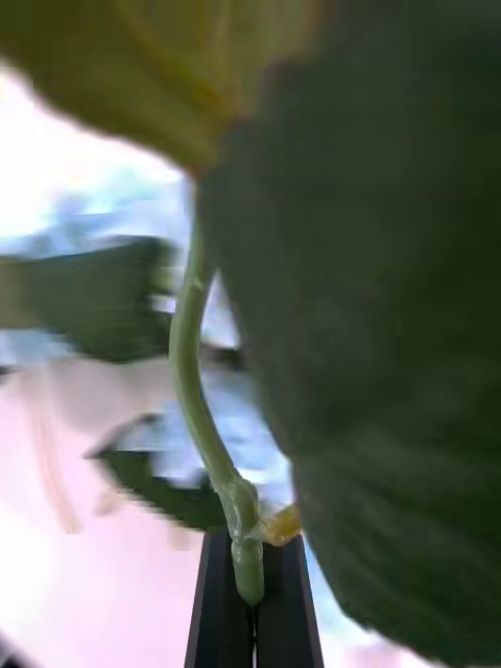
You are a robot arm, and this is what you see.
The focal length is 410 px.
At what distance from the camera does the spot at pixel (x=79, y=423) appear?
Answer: About 37.1 cm.
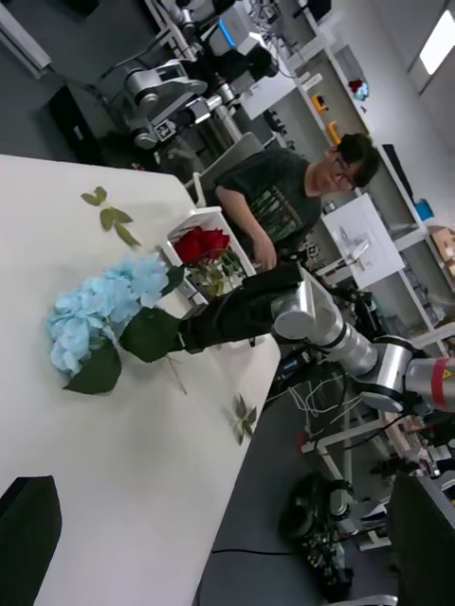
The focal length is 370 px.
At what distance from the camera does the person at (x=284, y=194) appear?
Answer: About 150.0 cm.
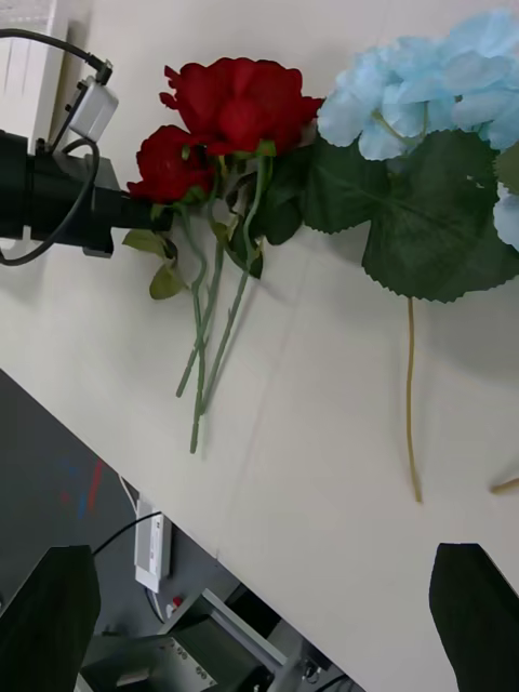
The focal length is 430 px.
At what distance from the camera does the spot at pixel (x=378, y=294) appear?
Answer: About 32.8 cm.
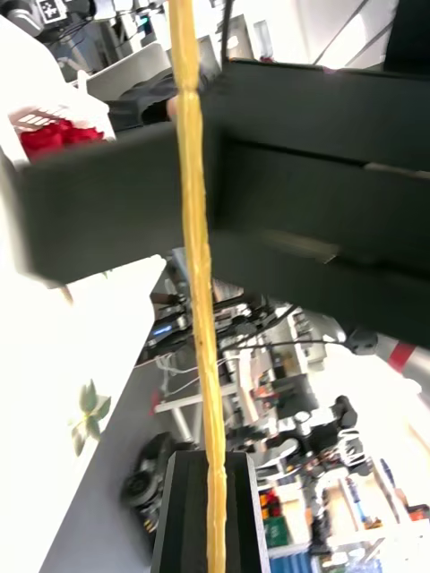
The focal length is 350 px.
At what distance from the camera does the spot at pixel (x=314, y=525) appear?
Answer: About 191.1 cm.
